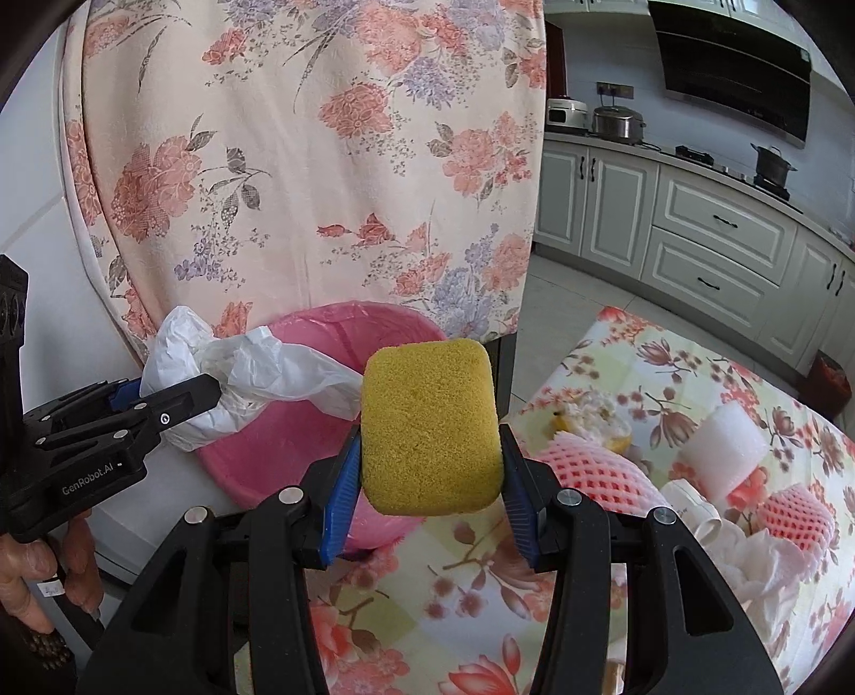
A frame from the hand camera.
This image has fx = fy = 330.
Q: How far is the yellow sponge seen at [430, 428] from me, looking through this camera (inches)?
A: The depth is 4.2 in.
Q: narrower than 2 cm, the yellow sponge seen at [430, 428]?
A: Nope
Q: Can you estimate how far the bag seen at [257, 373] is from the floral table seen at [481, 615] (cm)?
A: Somewhere around 21.0 cm.
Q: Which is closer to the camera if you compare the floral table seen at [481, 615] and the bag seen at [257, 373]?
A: The bag is nearer.
